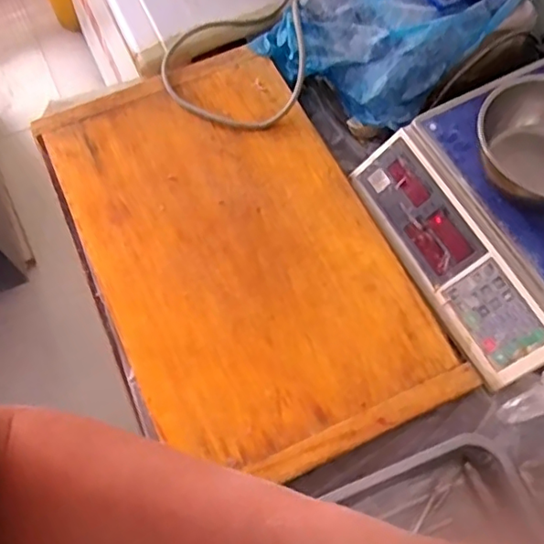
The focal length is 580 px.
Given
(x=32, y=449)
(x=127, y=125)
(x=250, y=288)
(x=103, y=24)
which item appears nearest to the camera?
(x=32, y=449)

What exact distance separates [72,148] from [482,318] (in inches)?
23.05

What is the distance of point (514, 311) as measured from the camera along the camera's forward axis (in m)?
0.684

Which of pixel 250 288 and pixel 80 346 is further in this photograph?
pixel 80 346

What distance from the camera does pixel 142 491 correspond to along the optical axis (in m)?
0.310

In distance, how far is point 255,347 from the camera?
700 millimetres

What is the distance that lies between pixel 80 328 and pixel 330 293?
115.8 centimetres

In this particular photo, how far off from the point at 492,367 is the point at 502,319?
0.059 m

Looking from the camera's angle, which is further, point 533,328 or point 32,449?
point 533,328

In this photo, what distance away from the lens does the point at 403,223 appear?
2.504 ft

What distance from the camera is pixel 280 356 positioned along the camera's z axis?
0.697 m

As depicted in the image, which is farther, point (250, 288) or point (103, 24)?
point (103, 24)

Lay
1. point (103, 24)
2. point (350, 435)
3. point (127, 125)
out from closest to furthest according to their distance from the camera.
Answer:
1. point (350, 435)
2. point (127, 125)
3. point (103, 24)

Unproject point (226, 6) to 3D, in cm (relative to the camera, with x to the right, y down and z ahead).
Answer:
(-7.9, -45.8, 99.3)

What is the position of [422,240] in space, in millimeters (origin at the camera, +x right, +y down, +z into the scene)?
(192, -41, 751)

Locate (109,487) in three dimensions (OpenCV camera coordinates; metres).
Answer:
(-0.087, 0.116, 0.309)

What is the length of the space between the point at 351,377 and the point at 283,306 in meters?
0.117

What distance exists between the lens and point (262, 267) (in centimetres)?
73.8

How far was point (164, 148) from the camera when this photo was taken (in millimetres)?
807

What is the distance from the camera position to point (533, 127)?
0.707 metres

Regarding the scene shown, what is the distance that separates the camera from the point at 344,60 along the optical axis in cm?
83.0

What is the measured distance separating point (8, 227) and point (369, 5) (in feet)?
3.816

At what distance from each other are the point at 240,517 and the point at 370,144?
0.644m
